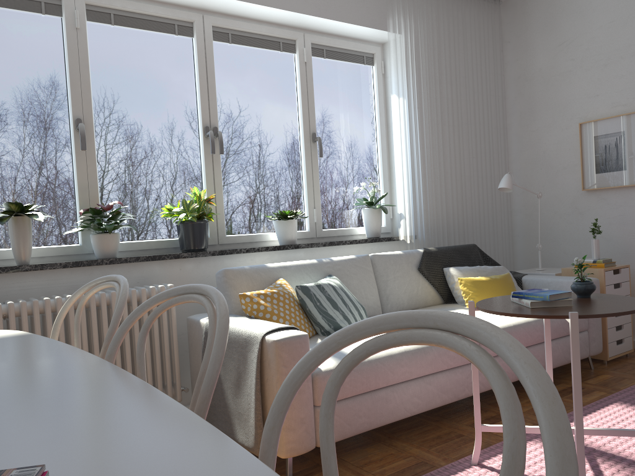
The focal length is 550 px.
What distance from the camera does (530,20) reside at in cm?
458

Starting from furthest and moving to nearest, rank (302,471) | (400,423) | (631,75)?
(631,75) > (400,423) > (302,471)

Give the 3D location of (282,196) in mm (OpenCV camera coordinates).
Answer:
(-243, -353, 3818)

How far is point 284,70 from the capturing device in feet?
12.6

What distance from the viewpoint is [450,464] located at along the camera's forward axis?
2.29 m

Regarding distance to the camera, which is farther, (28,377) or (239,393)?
(239,393)

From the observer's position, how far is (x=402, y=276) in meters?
3.57

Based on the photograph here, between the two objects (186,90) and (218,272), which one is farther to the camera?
(186,90)

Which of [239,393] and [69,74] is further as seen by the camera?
[69,74]

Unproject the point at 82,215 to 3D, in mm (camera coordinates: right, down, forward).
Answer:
(-1297, -175, 3039)

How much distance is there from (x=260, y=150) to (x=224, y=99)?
1.33ft

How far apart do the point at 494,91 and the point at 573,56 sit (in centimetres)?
63

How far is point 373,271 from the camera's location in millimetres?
3546

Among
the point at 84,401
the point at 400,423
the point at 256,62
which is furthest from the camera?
the point at 256,62

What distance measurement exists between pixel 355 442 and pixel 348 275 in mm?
1053

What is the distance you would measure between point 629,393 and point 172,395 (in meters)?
2.48

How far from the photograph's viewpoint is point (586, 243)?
432 centimetres

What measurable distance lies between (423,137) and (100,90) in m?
2.27

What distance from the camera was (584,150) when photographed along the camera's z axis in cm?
424

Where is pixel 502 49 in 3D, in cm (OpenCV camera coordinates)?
(162, -173, 481)

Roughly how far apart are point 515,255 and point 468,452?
280cm

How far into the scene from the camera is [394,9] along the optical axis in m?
3.97

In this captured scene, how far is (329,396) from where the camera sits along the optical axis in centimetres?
64
